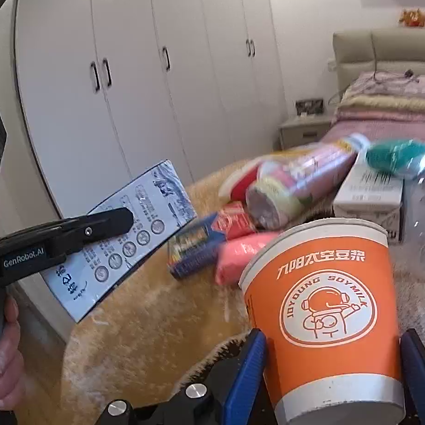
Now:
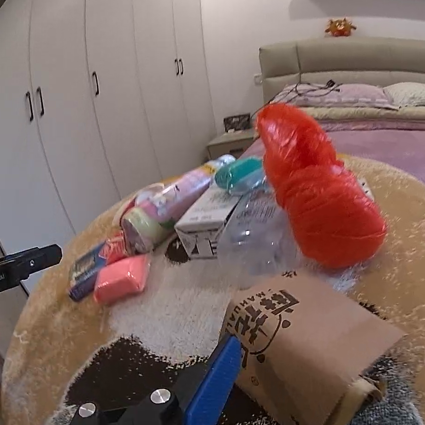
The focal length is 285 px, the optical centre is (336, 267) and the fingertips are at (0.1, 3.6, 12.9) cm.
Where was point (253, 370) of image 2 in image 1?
out of view
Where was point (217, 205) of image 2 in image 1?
[376, 186]
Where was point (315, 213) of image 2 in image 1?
out of view
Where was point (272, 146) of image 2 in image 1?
out of view
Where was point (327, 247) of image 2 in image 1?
out of view
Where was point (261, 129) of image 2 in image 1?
out of view
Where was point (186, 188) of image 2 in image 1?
[324, 163]
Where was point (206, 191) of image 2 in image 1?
[352, 169]
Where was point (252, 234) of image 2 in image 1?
out of view
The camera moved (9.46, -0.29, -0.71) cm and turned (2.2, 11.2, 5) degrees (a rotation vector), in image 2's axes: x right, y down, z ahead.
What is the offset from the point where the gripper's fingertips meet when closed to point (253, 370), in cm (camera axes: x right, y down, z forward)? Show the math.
In image 1: out of view, so can't triangulate
Estimated depth ≈ 12.7 cm
Right of the camera ≈ -4.0 cm
Down from the camera ≈ 5.0 cm
From the fingertips = (right, down, depth) − fingertips = (-4.0, 5.0, 12.7) − (0.1, 3.6, 12.9) = (-4.1, 1.4, -0.2) cm
Between the fingers? maybe
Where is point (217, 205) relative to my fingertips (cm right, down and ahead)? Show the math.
In image 1: (376, 186)
Lens distortion: too large to triangulate
Estimated depth ≈ 24.5 cm
Right of the camera ≈ -11.1 cm
Down from the camera ≈ -5.8 cm
From the fingertips = (right, down, depth) − fingertips = (-11.1, -5.8, 24.5) − (0.1, 3.6, 12.9) = (-11.2, -9.4, 11.6) cm
Between the fingers? no
